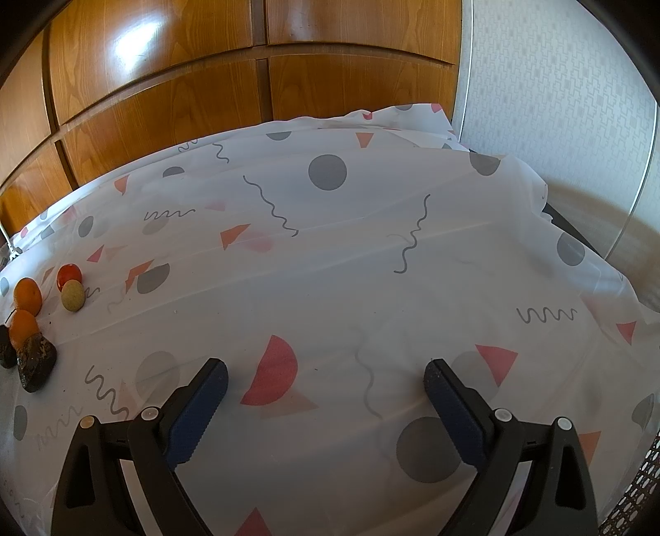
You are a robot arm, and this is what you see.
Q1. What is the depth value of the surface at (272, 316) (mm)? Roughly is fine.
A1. 133 mm

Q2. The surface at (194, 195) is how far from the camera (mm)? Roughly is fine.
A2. 222 mm

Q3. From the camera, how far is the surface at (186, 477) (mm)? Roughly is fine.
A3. 74 mm

